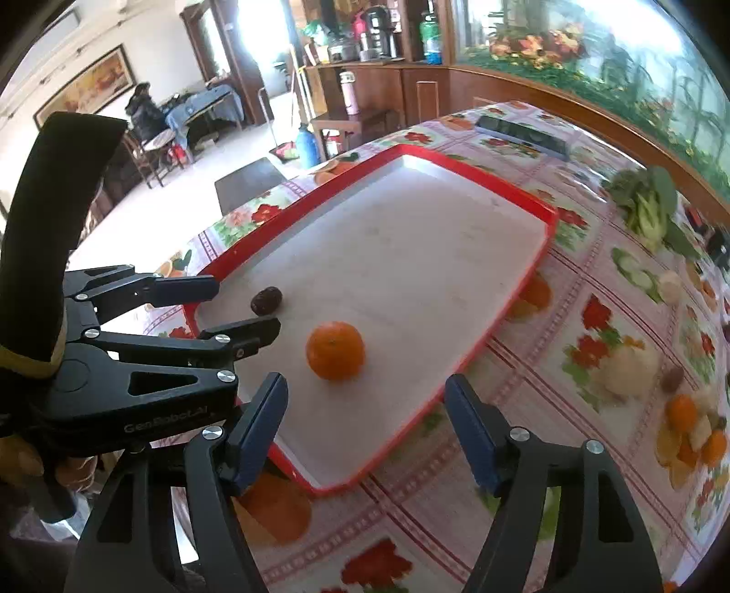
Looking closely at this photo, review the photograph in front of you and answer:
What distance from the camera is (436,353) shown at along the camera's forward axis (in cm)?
18.2

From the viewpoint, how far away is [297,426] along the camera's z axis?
0.17m

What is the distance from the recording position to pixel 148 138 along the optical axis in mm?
2044

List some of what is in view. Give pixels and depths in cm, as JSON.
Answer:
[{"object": "mandarin", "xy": [336, 350], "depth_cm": 16.4}]

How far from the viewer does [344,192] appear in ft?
0.94

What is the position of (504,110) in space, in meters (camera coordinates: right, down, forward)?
(0.297, -0.407, 0.429)

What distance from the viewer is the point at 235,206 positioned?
850 millimetres

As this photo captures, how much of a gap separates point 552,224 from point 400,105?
55.13 inches

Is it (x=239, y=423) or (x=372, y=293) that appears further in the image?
(x=372, y=293)

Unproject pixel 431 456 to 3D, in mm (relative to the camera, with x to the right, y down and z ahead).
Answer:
(41, 92, 147)

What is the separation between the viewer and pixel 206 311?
22.8 centimetres

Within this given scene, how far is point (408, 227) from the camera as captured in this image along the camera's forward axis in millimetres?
253

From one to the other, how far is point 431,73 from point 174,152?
308.2cm

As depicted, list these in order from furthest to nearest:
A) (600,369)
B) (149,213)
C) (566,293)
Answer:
1. (149,213)
2. (566,293)
3. (600,369)

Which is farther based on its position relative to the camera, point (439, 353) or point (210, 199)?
point (210, 199)

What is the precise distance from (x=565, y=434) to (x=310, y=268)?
23.9 cm

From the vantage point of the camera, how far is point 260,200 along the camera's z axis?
30.8 centimetres

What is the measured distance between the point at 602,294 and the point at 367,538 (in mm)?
266
